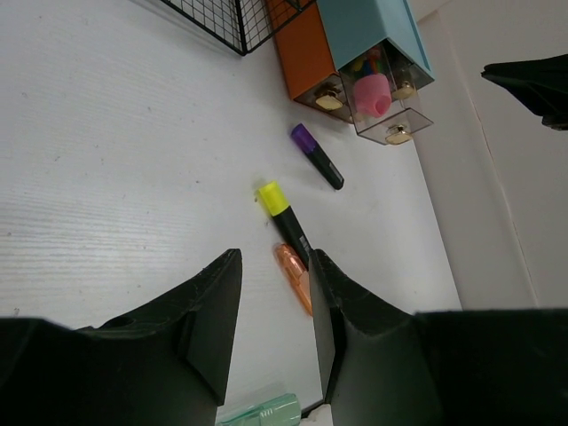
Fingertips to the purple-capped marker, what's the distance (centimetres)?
roughly 31.6 cm
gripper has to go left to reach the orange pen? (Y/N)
N
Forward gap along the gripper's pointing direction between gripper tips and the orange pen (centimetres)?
roughly 10.6 cm
